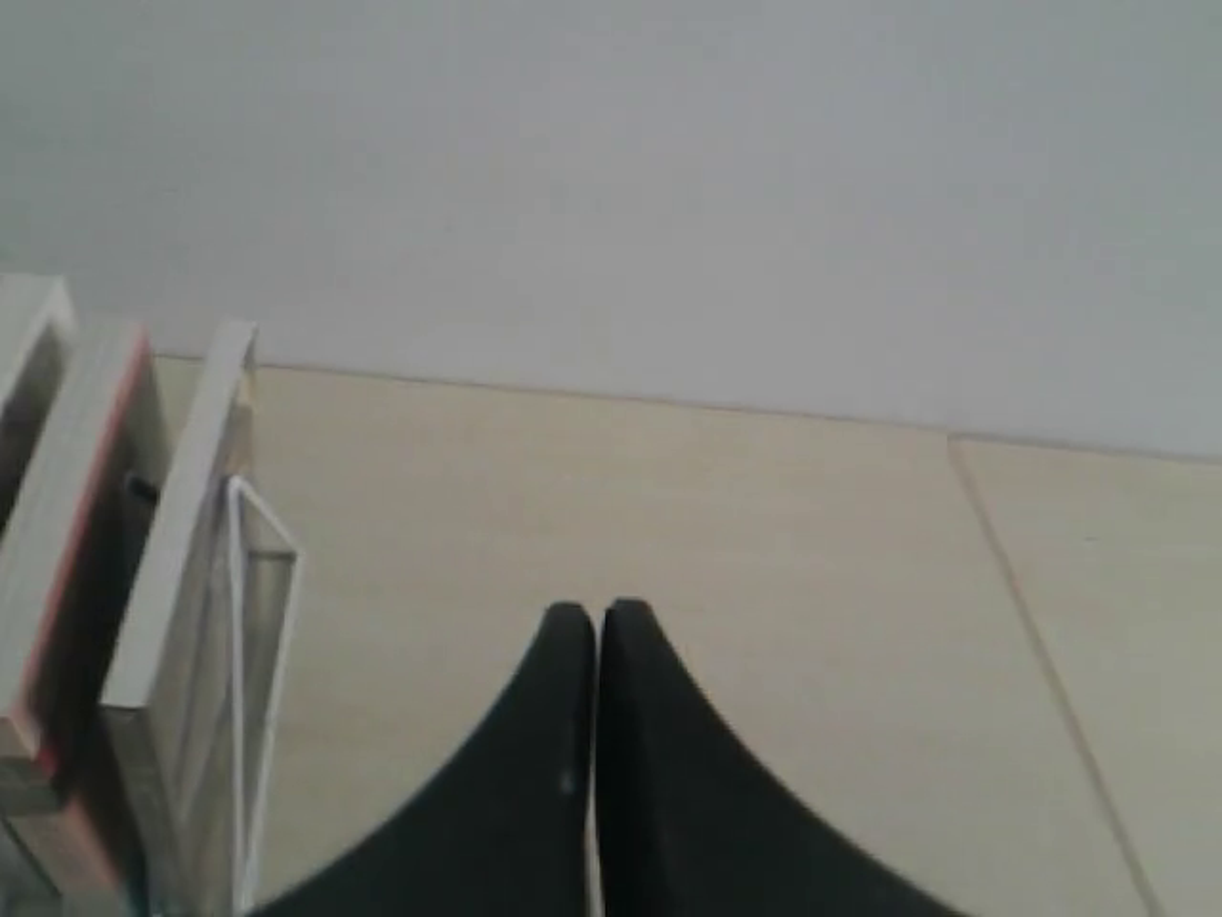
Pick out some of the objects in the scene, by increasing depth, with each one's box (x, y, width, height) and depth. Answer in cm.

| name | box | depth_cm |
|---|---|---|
| book | [101, 321, 178, 592] | 26.8 |
| book | [0, 317, 168, 594] | 27.2 |
| white wire bookend | [225, 476, 79, 437] | 50.3 |

